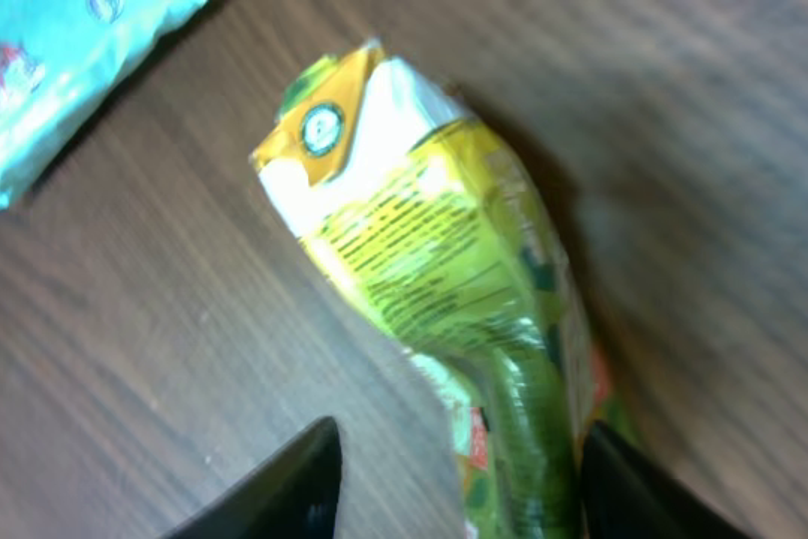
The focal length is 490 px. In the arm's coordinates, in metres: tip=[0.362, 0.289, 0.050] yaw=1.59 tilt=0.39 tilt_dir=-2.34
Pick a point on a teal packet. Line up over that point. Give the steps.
Teal packet: pixel (66, 45)
Going straight down, the gripper lands at: (511, 353)
Error right in the picture ≈ -0.144 m
Error up in the picture ≈ 0.095 m
Picture right, in the arm's axes = (cos(yaw), sin(yaw)) = (cos(1.59), sin(1.59)) = (-0.019, 1.000)
Picture up, in the arm's axes = (-sin(yaw), cos(yaw)) = (-1.000, -0.019)
Move = error right × picture right + error up × picture up = -0.144 × (-0.019, 1.000) + 0.095 × (-1.000, -0.019) = (-0.092, -0.146) m
Target = tip + move = (0.362, 0.289) + (-0.092, -0.146) = (0.270, 0.143) m
Length of the move = √((-0.092)² + (-0.146)²) = 0.173 m
Lined up already (within 0.02 m)? 0.173 ≥ 0.02, so no
